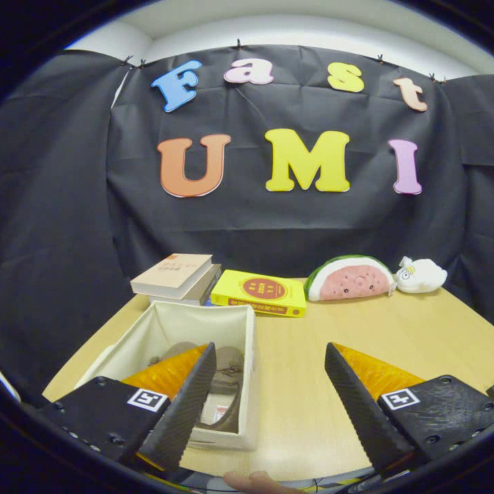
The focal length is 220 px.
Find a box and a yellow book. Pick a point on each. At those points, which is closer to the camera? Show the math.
Box: at (171, 323), depth ≈ 34.1 cm
Yellow book: at (272, 293), depth ≈ 62.1 cm
Compare the depths: 34.1 < 62.1
Closer to the camera: box
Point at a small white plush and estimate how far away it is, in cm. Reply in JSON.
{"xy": [422, 276], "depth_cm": 63.8}
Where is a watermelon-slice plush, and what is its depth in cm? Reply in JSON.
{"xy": [351, 276], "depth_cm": 64.5}
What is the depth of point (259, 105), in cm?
79.4
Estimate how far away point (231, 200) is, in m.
0.896
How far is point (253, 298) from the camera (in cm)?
58.0
